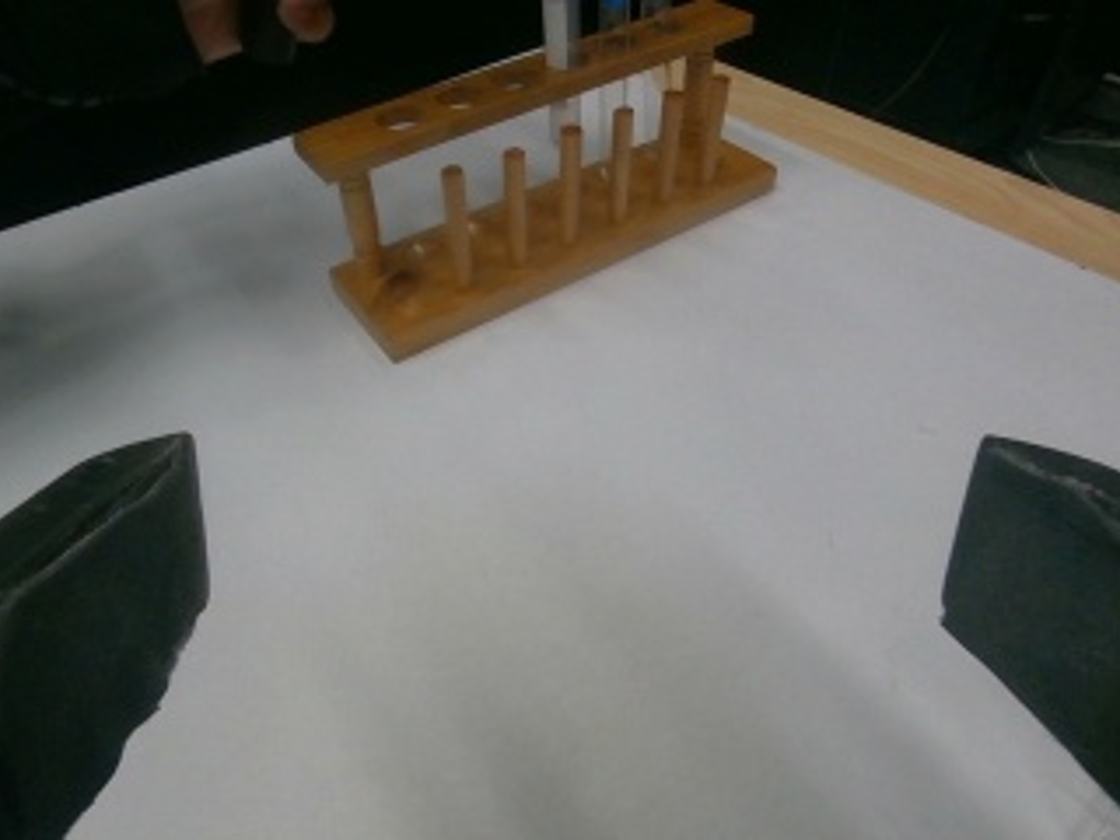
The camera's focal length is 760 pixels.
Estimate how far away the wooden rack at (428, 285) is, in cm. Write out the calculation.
Physical size ~ 19.3 cm
Edge pixels: (354, 243), (722, 118)
Size in pixels = sqrt((722 - 354)**2 + (243 - 118)**2) = 389 px
Depth = focal length * physical size / size in pixels = 760 * 19.3 / 389 = 37.7 cm
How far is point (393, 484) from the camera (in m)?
0.296
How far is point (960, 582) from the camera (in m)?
0.083
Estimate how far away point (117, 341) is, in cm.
36.9
